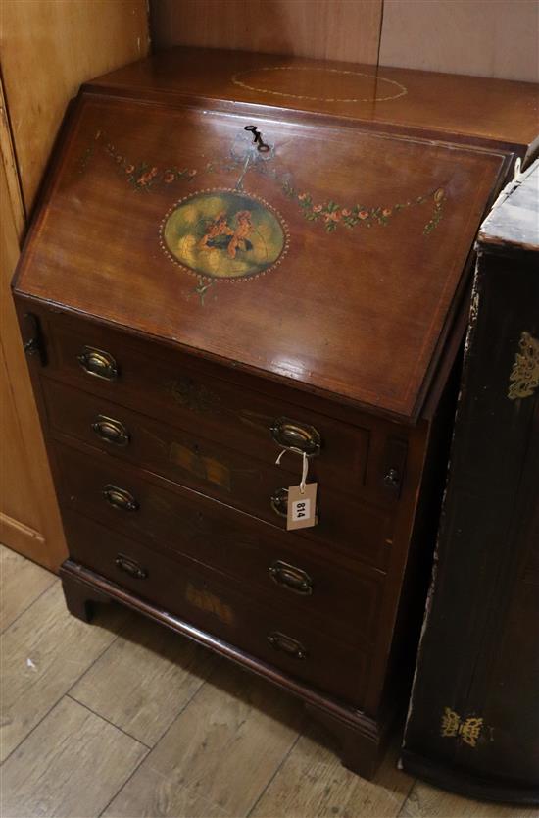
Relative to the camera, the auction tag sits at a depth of 1.83 metres.
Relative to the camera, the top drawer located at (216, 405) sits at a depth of 1.85 metres.
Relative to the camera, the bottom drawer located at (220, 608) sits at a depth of 2.17 metres.
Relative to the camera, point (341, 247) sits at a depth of 1.73 metres.
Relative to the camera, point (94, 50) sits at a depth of 2.00 metres.
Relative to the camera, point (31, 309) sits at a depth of 1.95 metres.
